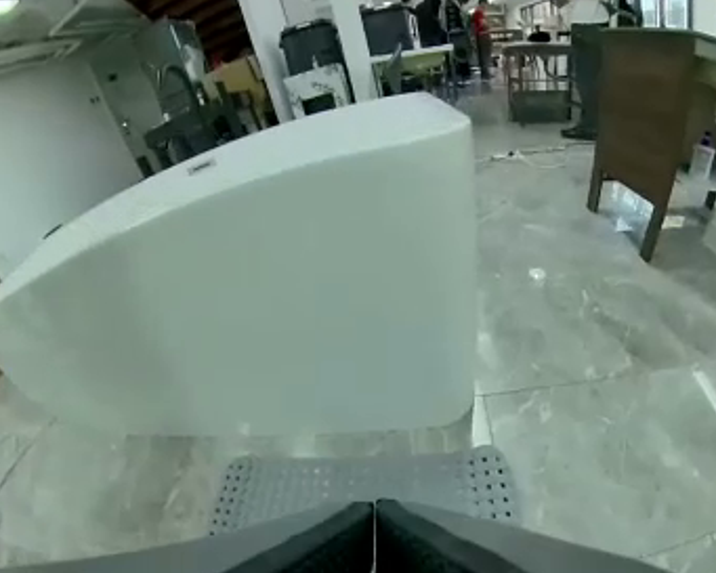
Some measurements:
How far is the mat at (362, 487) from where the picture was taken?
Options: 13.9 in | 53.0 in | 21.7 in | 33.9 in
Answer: 21.7 in
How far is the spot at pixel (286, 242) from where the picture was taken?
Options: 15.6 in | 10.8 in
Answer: 15.6 in
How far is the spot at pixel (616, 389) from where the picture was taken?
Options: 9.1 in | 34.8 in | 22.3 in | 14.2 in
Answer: 22.3 in
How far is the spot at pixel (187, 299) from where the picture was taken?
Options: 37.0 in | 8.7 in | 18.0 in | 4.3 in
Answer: 18.0 in
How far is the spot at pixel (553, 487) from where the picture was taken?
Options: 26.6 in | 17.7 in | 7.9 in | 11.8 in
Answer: 17.7 in
